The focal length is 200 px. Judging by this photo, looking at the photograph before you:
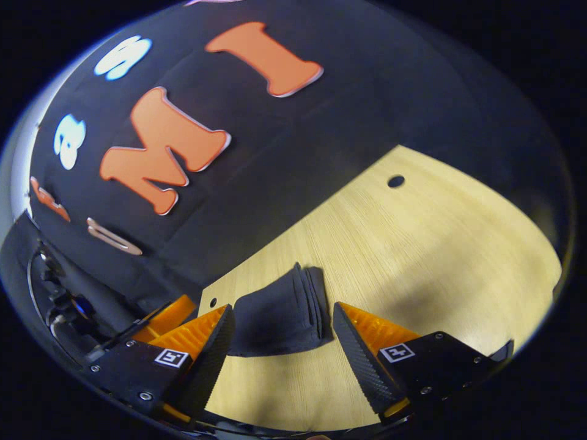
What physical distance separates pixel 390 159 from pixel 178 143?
67.0 cm

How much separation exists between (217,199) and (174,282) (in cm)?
51.7

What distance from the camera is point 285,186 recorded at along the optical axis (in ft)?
1.984

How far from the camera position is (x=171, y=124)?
1.242 ft

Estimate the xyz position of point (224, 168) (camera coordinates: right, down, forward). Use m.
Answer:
(-0.192, -0.166, 0.513)

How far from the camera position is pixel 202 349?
0.239 feet

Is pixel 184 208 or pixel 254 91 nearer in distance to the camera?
pixel 254 91

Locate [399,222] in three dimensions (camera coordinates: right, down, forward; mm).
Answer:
(255, 4, 421)

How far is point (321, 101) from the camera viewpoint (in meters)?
0.457

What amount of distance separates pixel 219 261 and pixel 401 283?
0.651 meters

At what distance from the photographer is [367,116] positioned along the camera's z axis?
20.22 inches

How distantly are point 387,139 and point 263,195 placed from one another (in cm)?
48.9

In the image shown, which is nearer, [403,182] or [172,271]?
[403,182]

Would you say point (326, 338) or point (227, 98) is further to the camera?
point (227, 98)

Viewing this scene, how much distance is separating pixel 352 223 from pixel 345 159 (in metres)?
0.245

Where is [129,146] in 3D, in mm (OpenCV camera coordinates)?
(-444, -240, 362)

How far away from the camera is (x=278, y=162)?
549mm

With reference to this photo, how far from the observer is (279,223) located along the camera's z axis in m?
0.685

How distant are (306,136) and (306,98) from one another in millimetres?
132

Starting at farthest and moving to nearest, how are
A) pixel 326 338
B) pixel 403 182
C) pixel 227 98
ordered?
pixel 403 182
pixel 227 98
pixel 326 338

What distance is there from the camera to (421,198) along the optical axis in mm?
412

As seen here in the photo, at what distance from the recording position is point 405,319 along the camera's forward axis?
0.855ft

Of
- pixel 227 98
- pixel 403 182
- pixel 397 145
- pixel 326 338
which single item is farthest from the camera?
pixel 397 145
